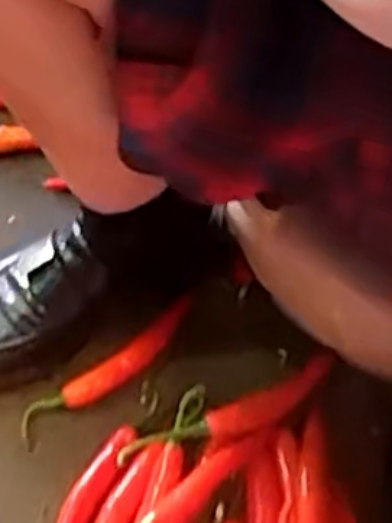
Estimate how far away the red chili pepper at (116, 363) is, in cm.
66.7
